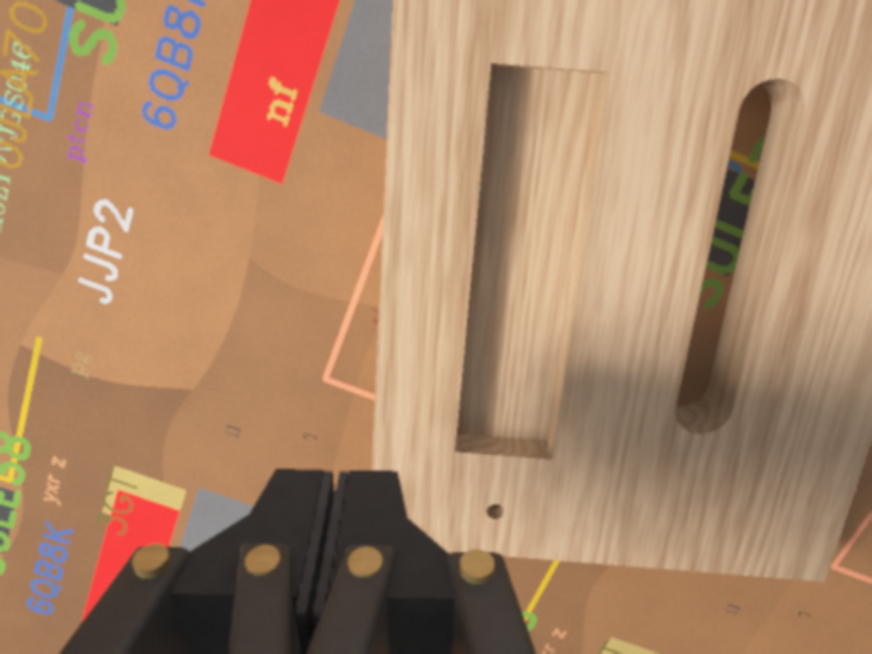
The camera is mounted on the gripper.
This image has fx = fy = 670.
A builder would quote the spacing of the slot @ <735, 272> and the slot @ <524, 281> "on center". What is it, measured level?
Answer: 46 mm
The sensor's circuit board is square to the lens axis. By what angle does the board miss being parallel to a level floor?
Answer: 19 deg
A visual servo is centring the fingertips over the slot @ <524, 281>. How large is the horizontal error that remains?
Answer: 43 mm
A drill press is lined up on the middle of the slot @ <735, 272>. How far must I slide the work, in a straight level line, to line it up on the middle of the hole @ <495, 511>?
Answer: 80 mm
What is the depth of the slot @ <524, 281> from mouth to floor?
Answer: 10 mm
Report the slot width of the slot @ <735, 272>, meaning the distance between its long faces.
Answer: 13 mm
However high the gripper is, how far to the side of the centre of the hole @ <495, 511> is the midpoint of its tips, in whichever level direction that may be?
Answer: 45 mm
